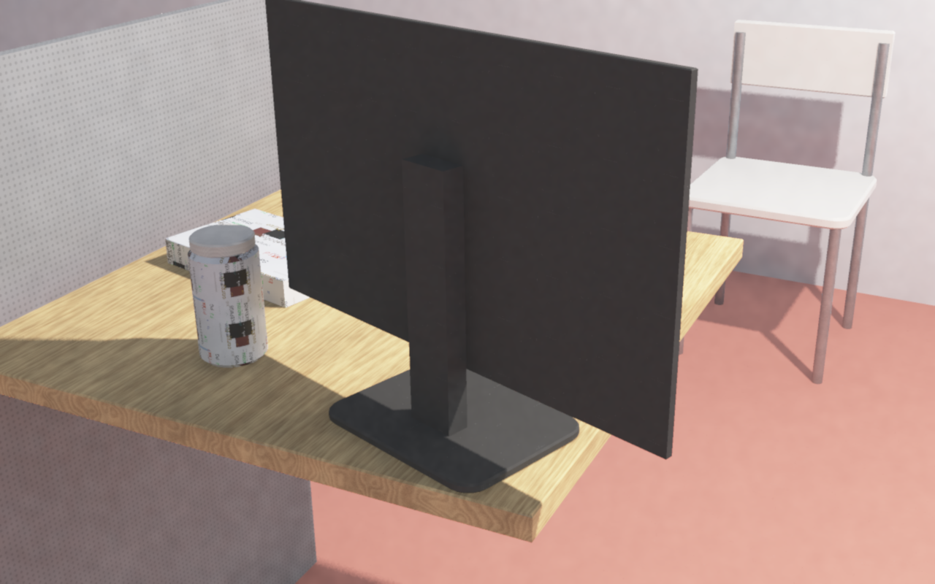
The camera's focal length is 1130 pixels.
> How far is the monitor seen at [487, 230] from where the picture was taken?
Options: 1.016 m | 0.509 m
1.016 m
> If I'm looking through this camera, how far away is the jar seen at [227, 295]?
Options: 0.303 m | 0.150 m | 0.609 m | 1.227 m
1.227 m
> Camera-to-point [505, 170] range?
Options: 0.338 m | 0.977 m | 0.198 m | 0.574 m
0.977 m
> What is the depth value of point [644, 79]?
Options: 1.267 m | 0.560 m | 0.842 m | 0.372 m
0.842 m
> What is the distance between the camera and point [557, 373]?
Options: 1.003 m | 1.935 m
1.003 m
